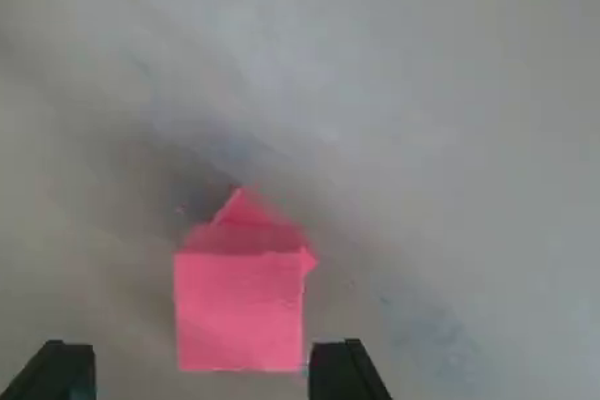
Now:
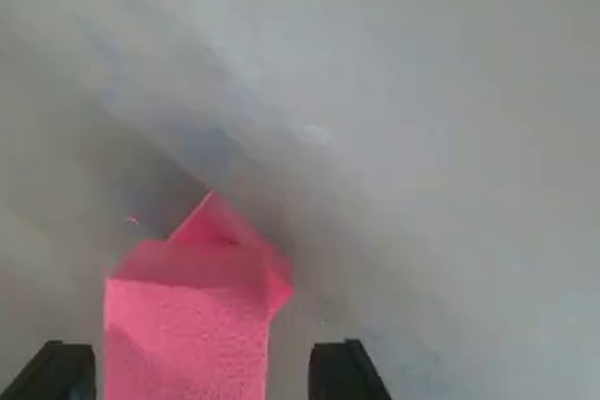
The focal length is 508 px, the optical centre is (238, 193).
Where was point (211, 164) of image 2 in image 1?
[240, 163]
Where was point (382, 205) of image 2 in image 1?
[385, 189]
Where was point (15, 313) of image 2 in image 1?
[82, 298]
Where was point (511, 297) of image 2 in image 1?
[499, 260]
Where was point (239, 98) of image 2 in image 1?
[261, 108]
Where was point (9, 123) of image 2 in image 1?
[71, 140]
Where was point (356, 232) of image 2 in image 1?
[364, 213]
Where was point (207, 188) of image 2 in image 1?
[236, 184]
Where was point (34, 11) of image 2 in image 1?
[87, 46]
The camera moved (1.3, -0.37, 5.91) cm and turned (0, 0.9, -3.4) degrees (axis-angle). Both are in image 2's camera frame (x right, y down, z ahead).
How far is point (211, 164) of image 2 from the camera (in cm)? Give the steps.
Match in image 1: (240, 163)
Lens distortion: small
With the camera's turn undone = (240, 163) rotated by (0, -0.9, 3.4) degrees = (234, 163)
Shift in x = 234 - 211 = 23 px
Pixels from centre = 234 - 238 = -4 px
Depth = (focal length · move right - pixels from centre · move ahead) / shift = (508 · 1.3 - (-4) · 5.91) / 23 = (660.4 - (-23.64)) / 23 = 684.04 / 23 = 29.7 cm
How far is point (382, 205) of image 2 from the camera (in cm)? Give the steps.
Match in image 1: (385, 189)
Lens distortion: small
With the camera's turn undone = (385, 189) rotated by (0, -0.9, 3.4) degrees = (376, 197)
Shift in y = 197 - 205 = -8 px, too small to triangulate
Estimated depth ≈ 29.4 cm
